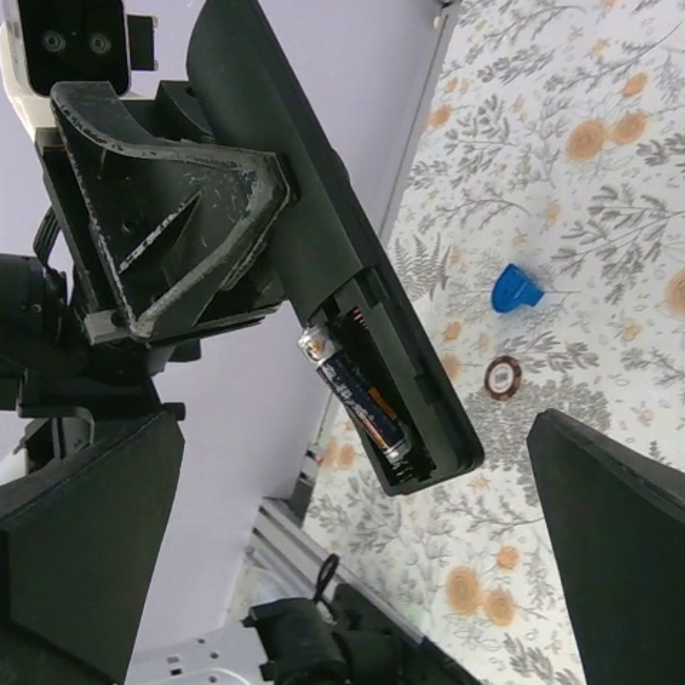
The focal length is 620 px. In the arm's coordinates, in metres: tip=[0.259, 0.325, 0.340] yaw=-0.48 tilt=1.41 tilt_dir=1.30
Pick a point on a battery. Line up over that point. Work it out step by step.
Battery: at (363, 400)
Where the gripper would land: (402, 436)
Gap right in the picture ≈ -0.006 m
Gap up in the picture ≈ 0.010 m
Picture right, in the arm's axes = (cos(yaw), sin(yaw)) = (cos(-0.48), sin(-0.48)) = (0.887, -0.462)
Picture up, in the arm's axes = (-sin(yaw), cos(yaw)) = (0.462, 0.887)
Move = gap right * picture right + gap up * picture up = -0.006 * (0.887, -0.462) + 0.010 * (0.462, 0.887) = (-0.001, 0.012) m
New position = tip + move = (0.259, 0.325) + (-0.001, 0.012) = (0.258, 0.337) m
Distance to move = sqrt((-0.001)^2 + 0.012^2) = 0.012 m
Lined up already (within 0.02 m)? 0.012 < 0.02, so yes
